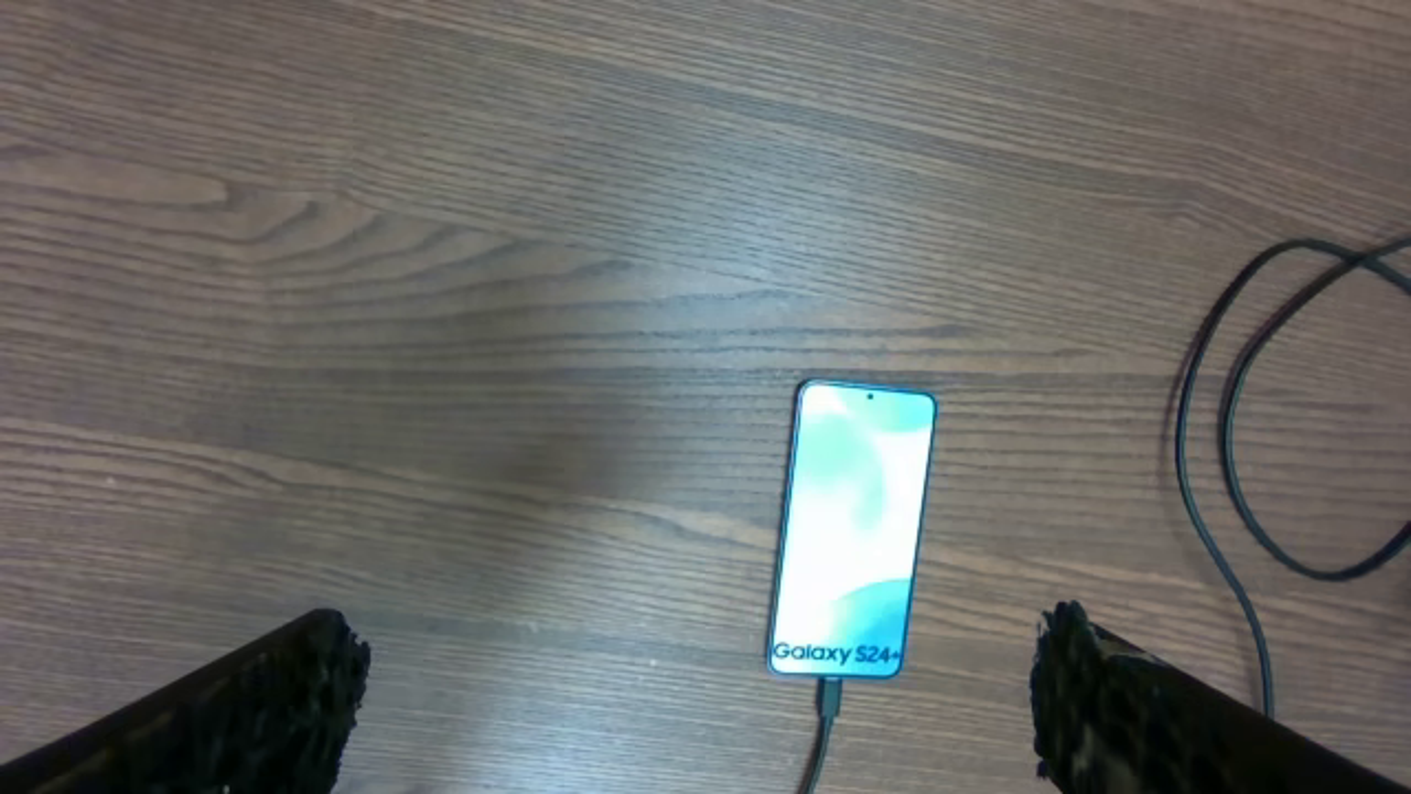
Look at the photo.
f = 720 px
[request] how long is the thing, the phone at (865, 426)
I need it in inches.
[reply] 6.2 in
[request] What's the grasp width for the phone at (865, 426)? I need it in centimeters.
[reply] 7.3 cm
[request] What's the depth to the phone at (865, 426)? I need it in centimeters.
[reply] 37.3 cm
